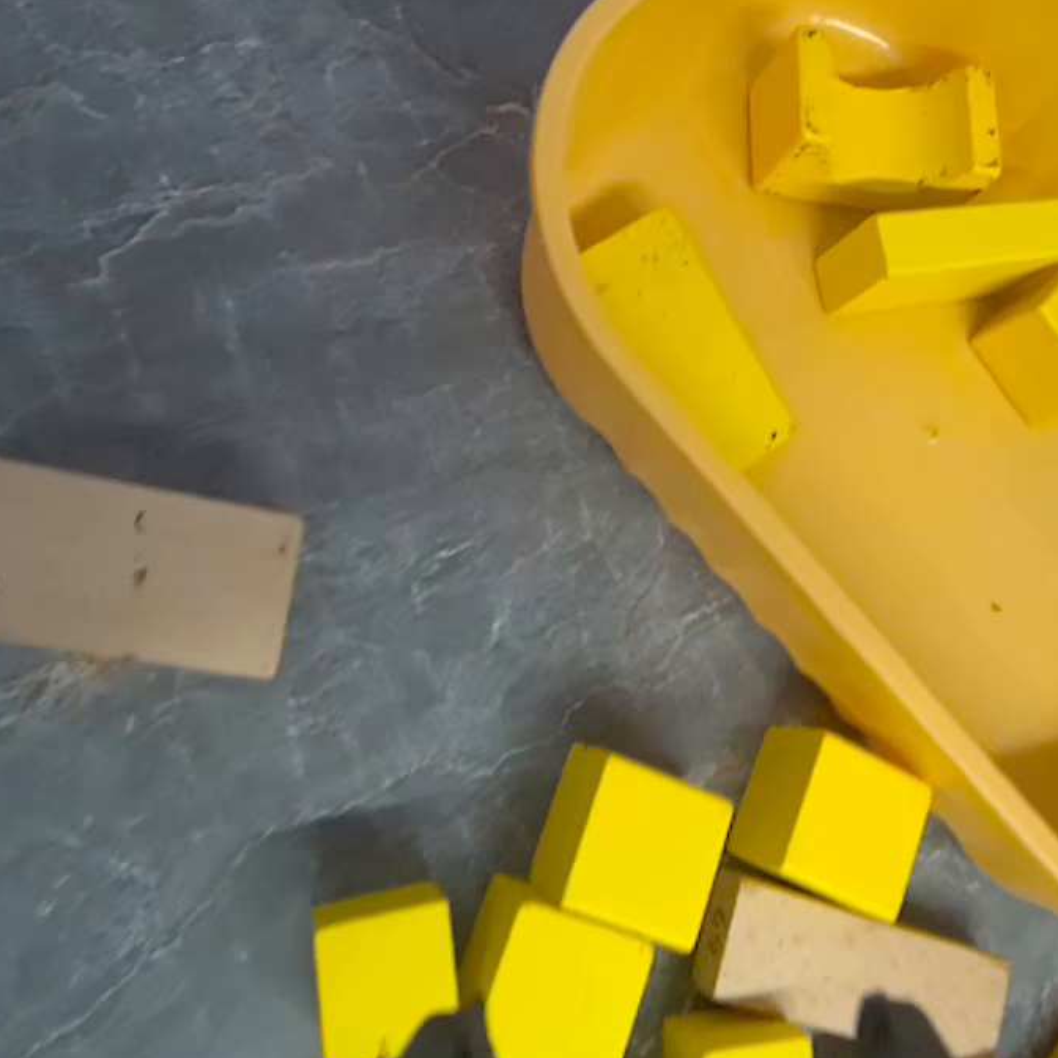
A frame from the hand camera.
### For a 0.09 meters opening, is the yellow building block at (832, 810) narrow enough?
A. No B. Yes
B

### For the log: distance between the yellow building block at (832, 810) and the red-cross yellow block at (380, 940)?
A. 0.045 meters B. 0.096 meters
B

